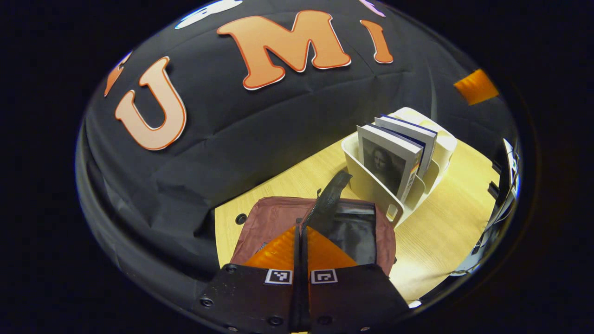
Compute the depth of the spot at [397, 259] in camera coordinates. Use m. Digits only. 0.246
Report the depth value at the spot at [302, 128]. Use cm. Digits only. 50.9
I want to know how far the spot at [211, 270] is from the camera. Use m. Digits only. 0.467
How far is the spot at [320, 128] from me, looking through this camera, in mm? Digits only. 540
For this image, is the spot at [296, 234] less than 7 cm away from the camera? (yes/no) no
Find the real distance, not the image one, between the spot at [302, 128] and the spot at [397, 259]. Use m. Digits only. 0.558
